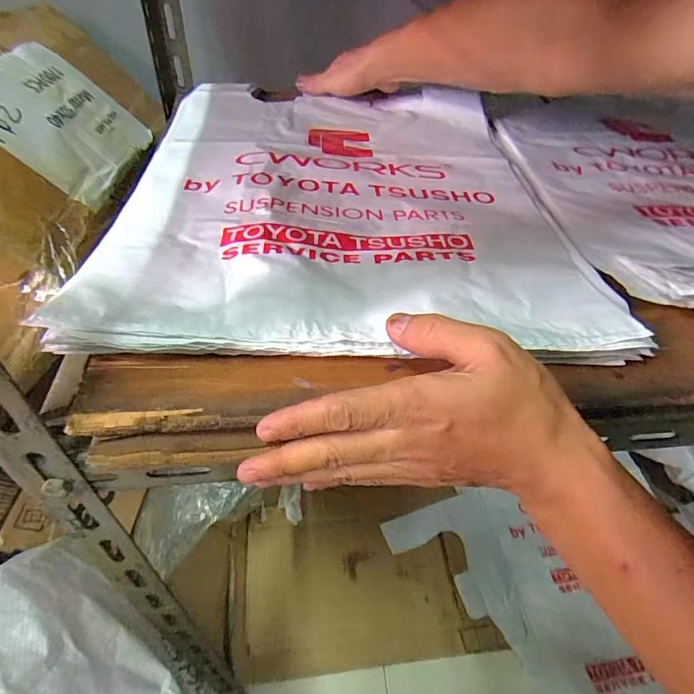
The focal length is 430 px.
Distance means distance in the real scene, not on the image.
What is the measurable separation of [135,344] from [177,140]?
0.30 metres

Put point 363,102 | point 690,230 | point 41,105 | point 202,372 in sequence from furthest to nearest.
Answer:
point 363,102 > point 41,105 > point 690,230 > point 202,372

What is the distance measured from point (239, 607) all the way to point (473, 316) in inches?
28.95

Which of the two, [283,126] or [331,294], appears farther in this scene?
[283,126]

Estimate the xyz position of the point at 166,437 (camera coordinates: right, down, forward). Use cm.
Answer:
(-9.2, 4.6, 21.7)

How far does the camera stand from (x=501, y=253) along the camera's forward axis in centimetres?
31.9

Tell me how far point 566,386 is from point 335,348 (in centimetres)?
14.1

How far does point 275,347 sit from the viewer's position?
0.24m

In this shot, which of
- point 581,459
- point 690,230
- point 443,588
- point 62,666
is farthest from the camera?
point 443,588

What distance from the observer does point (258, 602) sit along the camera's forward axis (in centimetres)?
76.1

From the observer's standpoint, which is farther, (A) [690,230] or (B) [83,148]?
(B) [83,148]

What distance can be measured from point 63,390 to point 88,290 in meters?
0.06

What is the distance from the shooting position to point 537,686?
28.47 inches

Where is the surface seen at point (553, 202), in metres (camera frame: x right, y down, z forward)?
(0.192, -0.134, 0.395)

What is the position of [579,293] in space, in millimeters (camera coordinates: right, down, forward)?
(159, -37, 292)

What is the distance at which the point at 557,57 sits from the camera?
0.29 meters

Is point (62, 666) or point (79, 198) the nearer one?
point (62, 666)

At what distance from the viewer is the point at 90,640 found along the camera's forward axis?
322mm

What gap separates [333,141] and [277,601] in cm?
75.3

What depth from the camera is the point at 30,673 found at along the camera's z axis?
275 mm

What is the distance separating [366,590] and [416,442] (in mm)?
713

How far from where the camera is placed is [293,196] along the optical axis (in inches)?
14.09

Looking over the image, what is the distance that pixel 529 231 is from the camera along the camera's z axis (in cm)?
35.1
